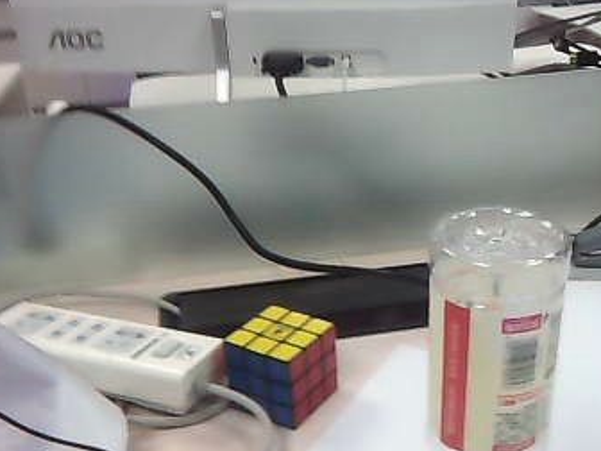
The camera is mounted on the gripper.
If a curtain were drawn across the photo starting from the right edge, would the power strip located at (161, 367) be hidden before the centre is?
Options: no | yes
no

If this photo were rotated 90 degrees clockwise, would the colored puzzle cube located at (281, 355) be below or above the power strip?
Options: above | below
below

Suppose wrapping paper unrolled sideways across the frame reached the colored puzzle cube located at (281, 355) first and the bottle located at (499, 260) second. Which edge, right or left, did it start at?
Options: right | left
left

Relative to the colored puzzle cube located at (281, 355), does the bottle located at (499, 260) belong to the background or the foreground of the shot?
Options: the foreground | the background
the foreground

